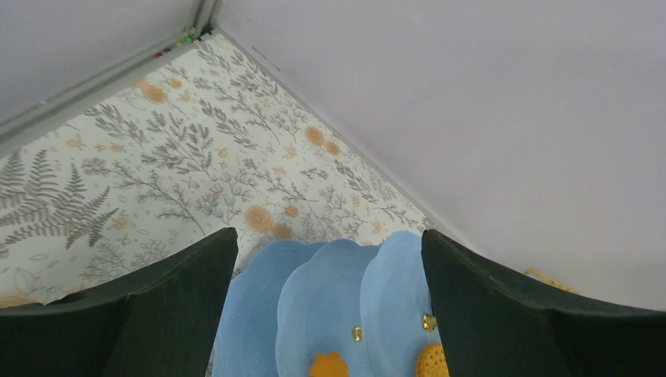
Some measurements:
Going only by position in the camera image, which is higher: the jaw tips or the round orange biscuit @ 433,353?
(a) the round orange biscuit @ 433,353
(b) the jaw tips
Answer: (b) the jaw tips
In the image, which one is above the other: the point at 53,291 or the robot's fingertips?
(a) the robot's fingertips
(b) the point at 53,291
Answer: (a) the robot's fingertips
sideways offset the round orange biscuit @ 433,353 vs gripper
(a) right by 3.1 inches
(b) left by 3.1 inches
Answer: (a) right by 3.1 inches
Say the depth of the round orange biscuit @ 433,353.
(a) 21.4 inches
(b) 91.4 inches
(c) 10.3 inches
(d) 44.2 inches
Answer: (c) 10.3 inches
